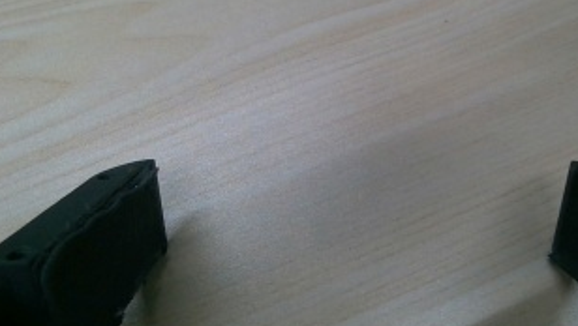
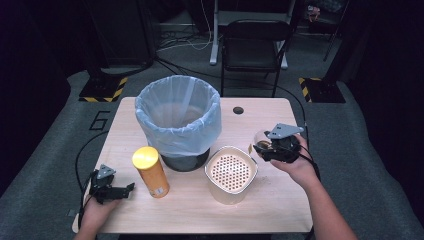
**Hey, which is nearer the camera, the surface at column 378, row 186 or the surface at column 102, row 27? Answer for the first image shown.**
surface at column 378, row 186

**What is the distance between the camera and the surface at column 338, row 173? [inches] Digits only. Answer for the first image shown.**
4.7

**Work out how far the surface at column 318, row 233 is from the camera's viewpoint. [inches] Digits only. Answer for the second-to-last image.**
4.5

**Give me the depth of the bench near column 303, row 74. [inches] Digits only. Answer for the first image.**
5.3

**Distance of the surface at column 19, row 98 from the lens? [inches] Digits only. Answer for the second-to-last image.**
5.5

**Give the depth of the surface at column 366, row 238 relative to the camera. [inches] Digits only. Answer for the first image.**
4.4

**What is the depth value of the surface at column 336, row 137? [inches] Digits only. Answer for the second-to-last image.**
4.9

